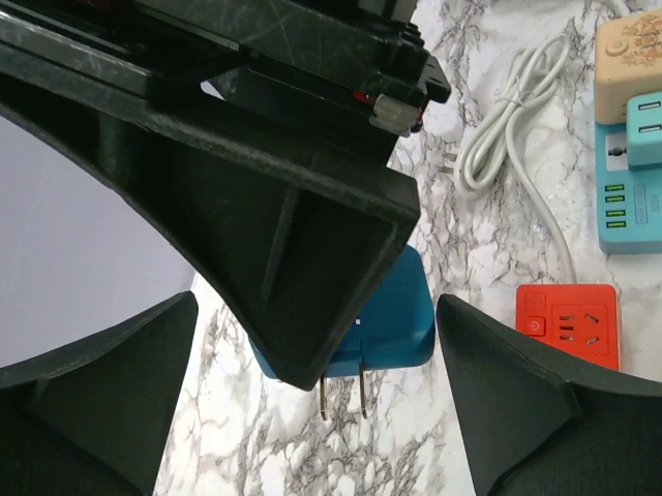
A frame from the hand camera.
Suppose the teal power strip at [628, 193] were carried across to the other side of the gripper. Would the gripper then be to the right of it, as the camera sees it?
yes
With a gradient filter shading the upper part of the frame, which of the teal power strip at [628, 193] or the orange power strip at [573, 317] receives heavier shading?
the teal power strip
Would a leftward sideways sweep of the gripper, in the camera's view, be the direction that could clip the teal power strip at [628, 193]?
no
